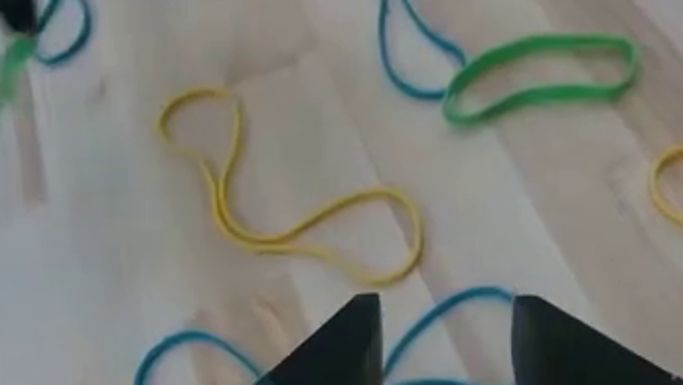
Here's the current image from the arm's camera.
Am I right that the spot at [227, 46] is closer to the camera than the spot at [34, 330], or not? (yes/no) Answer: No
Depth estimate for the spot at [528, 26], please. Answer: 25.4 centimetres
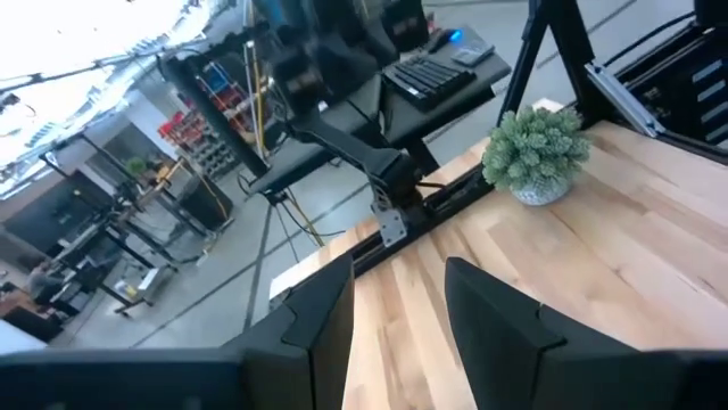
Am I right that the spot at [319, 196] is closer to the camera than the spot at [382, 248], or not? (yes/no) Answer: No
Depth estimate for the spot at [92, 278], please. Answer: 400.4 centimetres
